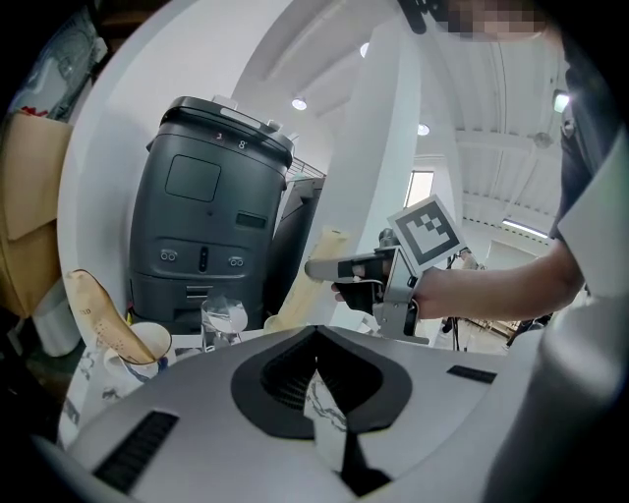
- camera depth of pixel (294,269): 87.3 cm
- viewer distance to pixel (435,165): 362.9 cm
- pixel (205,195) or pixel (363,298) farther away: pixel (205,195)
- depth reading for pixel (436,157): 340.8 cm
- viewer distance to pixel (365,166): 39.0 cm
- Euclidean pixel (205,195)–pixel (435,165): 604.1 cm
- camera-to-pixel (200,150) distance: 32.8 cm
